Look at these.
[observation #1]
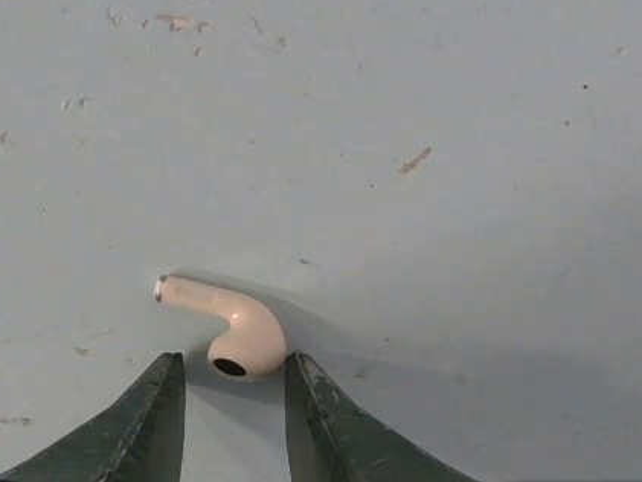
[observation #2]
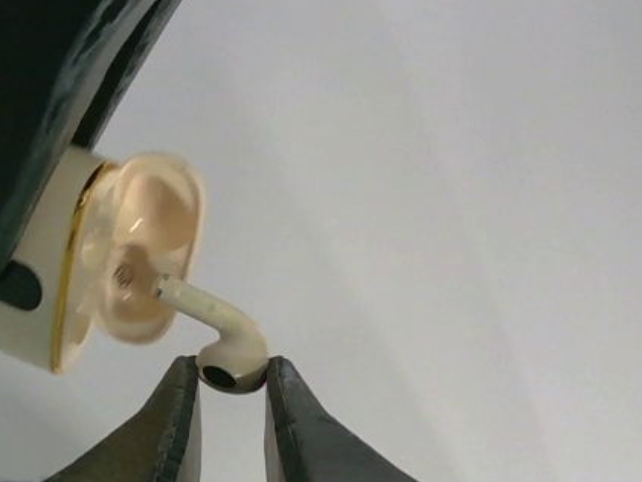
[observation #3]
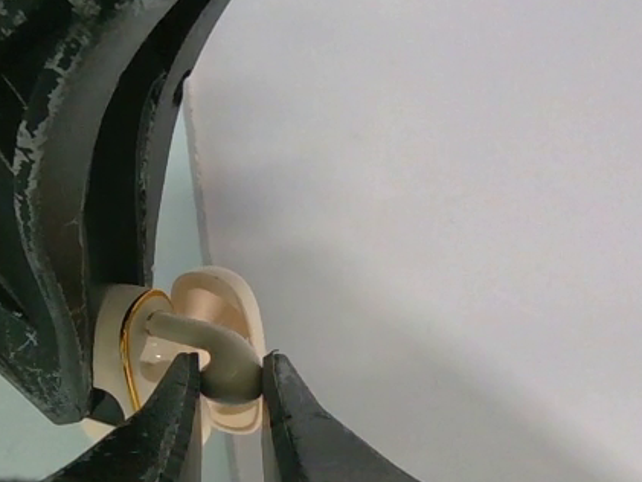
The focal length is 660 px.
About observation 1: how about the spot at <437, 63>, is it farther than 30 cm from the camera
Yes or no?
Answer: No.
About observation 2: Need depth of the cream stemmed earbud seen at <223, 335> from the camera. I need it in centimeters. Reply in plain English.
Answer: From the lens, the cream stemmed earbud seen at <223, 335> is about 13.6 cm away.
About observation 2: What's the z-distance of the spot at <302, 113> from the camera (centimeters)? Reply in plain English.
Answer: Measured from the camera, the spot at <302, 113> is 60.0 cm away.
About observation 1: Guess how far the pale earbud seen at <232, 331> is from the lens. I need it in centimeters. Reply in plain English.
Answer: The distance between the lens and the pale earbud seen at <232, 331> is 14.3 cm.
